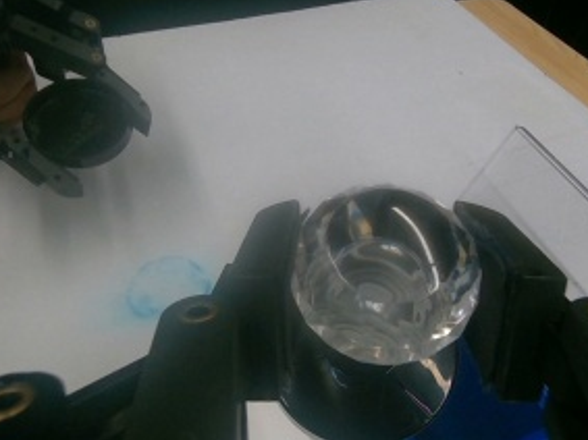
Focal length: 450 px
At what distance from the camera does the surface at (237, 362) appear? 2.5 in
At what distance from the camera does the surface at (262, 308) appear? 3.0 in
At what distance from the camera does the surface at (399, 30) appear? 18.7 in
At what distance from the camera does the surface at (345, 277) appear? 3.2 in
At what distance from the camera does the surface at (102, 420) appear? 2.6 in
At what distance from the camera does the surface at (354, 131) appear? 14.5 in
